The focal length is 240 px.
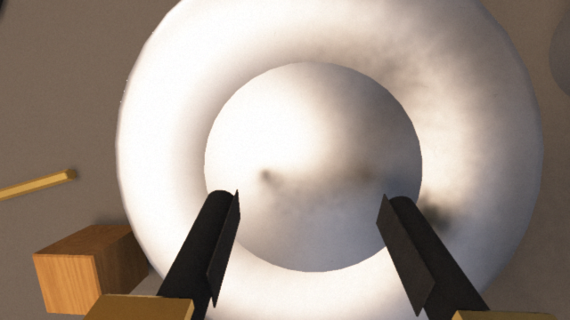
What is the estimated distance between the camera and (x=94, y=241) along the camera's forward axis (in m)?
0.148

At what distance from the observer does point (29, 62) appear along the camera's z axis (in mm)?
156

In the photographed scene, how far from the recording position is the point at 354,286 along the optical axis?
0.150 meters

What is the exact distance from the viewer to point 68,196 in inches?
6.76

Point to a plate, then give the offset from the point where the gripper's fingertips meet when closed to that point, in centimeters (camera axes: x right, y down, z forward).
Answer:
(329, 145), offset (1.5, -3.0, 3.0)

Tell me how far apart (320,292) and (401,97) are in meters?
0.128

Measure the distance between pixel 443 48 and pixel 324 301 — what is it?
15.8 centimetres

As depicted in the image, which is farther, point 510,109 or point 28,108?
point 28,108

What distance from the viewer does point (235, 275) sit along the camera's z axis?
0.157 metres

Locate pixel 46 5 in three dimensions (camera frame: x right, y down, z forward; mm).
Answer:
(-147, -95, 147)

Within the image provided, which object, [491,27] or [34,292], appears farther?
[34,292]

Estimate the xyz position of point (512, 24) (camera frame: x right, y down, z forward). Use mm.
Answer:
(116, -69, 121)

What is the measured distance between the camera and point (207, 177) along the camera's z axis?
15.2cm

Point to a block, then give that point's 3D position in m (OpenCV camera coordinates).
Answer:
(89, 268), at (-0.109, 0.060, 0.133)

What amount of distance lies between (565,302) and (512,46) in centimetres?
15.8

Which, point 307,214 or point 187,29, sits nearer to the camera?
point 187,29

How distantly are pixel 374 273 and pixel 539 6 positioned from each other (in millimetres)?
166

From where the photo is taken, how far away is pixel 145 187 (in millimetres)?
146

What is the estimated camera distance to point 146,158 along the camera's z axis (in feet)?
0.470
